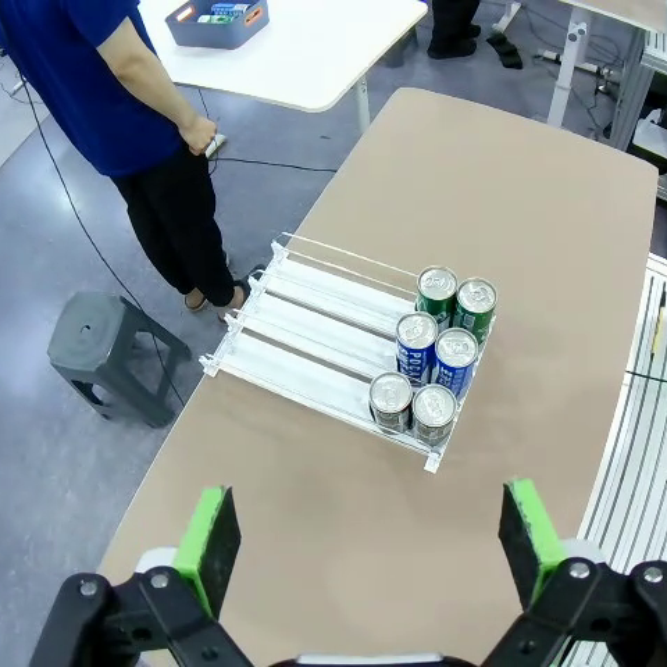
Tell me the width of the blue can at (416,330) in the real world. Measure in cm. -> 4.3 cm
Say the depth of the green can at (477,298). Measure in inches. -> 24.2 in
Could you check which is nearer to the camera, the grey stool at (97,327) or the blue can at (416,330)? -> the blue can
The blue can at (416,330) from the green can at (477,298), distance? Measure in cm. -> 8.8 cm
